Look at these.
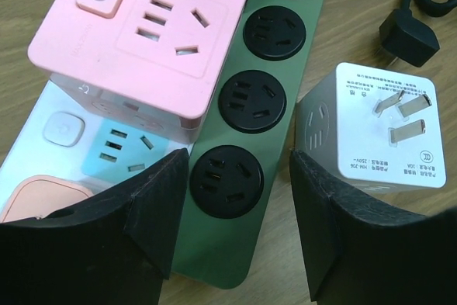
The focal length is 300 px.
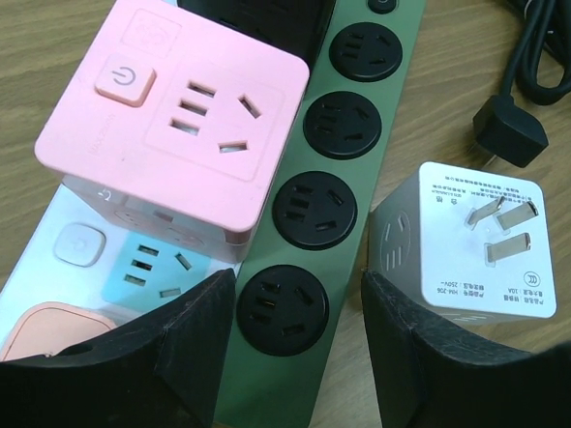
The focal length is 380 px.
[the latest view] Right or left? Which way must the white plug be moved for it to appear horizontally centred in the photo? left
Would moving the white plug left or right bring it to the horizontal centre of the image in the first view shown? left
